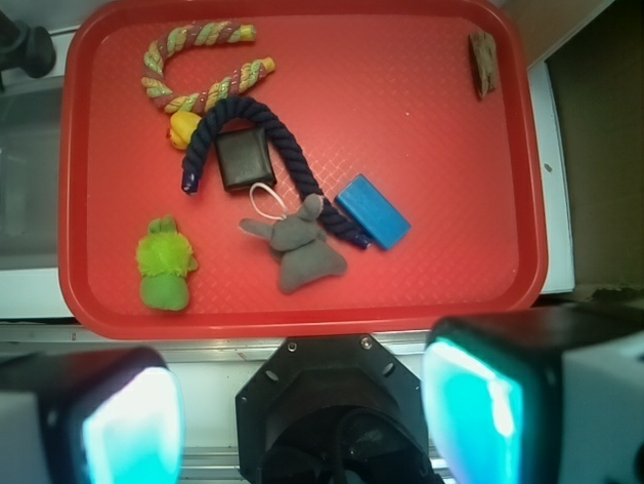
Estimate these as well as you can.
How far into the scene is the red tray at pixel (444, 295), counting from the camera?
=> Around 29.0 cm
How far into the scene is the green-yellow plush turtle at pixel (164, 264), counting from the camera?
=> Around 24.3 cm
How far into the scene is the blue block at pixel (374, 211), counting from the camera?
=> Around 27.4 cm
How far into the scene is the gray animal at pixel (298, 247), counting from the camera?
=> Around 25.0 cm
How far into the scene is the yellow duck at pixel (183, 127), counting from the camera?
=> Around 25.7 cm
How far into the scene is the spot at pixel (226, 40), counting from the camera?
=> Around 28.8 cm
